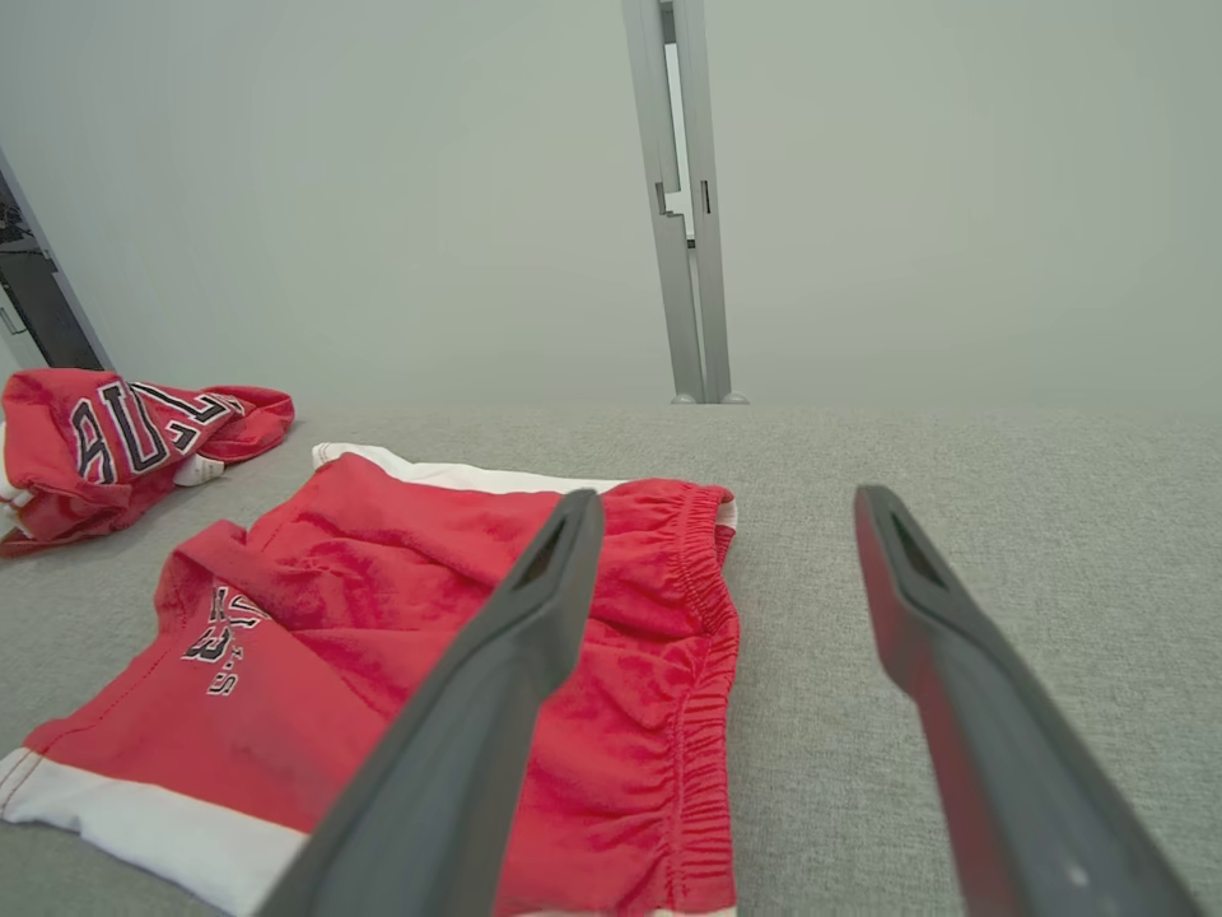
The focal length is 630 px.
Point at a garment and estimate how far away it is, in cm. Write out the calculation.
Pixel: (102, 437)
Edges: (115, 375), (115, 530)
Size in the image = 530 - 375 = 155 px
Actual size ~ 10.0 cm
Depth = focal length * actual size / size in the image = 630 * 10.0 / 155 = 40.6 cm
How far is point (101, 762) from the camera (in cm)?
24.2
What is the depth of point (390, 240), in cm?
81.5
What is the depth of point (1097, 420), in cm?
42.3
